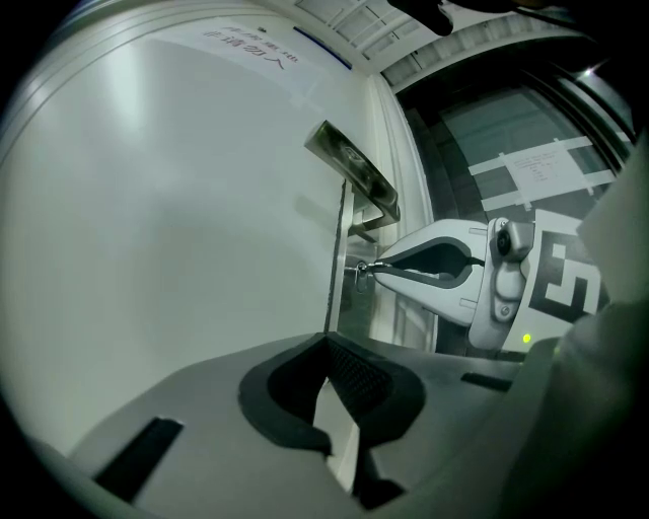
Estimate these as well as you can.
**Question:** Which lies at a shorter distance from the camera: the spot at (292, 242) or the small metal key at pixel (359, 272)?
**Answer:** the spot at (292, 242)

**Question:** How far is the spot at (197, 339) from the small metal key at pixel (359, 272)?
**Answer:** 16.9 centimetres

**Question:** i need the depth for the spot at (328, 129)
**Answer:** 8.7 centimetres

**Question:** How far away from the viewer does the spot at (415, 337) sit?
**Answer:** 20.3 centimetres

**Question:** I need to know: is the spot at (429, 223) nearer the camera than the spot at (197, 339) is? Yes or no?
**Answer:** no

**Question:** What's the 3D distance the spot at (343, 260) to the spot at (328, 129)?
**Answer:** 12.6 centimetres

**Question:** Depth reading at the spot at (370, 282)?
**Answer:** 19.4 centimetres

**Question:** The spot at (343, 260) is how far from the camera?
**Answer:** 17.2 centimetres

